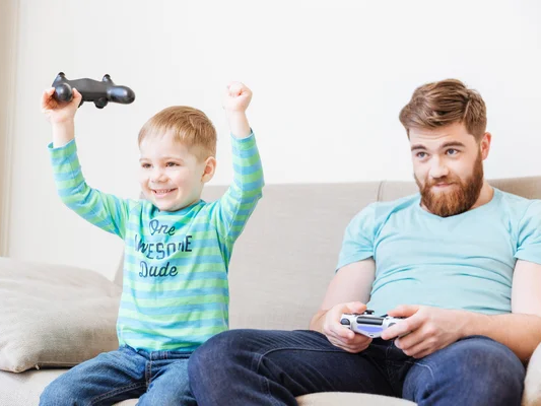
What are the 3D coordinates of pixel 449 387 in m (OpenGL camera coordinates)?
(0.29, -0.30, -1.23)

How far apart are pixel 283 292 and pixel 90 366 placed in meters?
0.65

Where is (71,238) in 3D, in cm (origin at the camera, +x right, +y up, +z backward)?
(-88, -15, -339)

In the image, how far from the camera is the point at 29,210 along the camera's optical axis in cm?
354

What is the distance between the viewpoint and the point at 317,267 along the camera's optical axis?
6.73 ft

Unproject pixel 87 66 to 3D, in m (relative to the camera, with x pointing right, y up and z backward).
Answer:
(-0.79, 0.59, -3.31)

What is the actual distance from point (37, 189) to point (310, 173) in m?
1.54

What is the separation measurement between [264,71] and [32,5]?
1432 mm

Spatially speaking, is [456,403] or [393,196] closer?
[456,403]

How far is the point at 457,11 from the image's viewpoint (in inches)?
88.0

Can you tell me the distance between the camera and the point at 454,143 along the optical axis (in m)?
1.75

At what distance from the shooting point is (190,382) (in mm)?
1411

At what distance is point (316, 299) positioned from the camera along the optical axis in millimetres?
1997

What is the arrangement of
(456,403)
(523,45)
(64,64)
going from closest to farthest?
1. (456,403)
2. (523,45)
3. (64,64)

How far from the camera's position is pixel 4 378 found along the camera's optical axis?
1.68 metres

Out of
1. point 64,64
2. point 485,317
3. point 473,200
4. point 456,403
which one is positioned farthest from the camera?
point 64,64

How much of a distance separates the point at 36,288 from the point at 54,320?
0.24m

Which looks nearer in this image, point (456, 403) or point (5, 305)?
point (456, 403)

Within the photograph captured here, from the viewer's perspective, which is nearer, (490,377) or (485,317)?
(490,377)

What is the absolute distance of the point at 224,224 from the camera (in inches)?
63.7

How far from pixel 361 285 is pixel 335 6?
43.1 inches

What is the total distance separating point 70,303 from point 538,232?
3.66ft

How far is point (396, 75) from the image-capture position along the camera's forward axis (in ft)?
7.71
